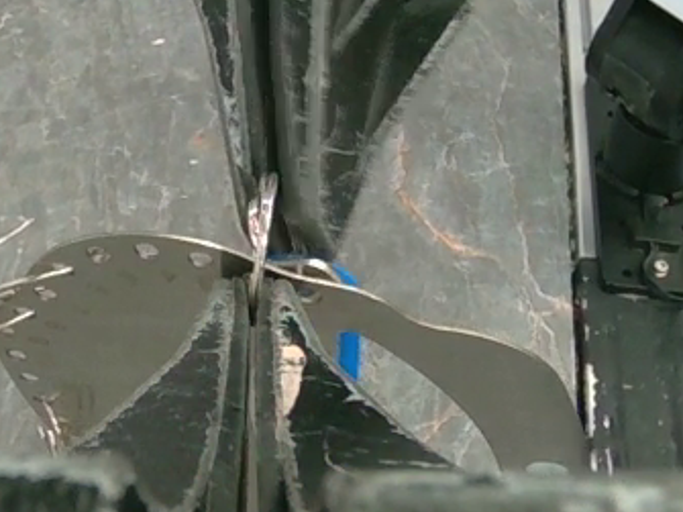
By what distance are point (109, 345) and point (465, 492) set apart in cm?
13.9

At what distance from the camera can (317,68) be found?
5.96 inches

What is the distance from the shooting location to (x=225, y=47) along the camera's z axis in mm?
154

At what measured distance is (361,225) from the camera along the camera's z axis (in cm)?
60.3

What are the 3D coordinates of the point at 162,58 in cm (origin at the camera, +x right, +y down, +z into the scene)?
(-14.9, -16.3, 70.7)

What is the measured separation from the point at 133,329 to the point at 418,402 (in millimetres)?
381

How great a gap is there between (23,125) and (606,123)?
17.14 inches

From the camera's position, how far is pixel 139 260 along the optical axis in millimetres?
148

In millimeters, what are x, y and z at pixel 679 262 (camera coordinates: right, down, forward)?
(208, 2, 569)

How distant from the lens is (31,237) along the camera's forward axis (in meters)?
0.600

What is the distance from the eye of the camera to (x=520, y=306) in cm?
56.3

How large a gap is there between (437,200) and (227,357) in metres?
0.512

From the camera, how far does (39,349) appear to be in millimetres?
169

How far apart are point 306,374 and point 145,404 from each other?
0.020 m

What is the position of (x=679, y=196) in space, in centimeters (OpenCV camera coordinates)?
(21.7, -3.9, 58.8)

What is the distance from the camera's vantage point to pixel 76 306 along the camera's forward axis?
15.8 cm

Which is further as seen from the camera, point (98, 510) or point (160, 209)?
point (160, 209)

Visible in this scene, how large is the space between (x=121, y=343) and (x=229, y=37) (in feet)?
0.197

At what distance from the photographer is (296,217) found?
154 millimetres
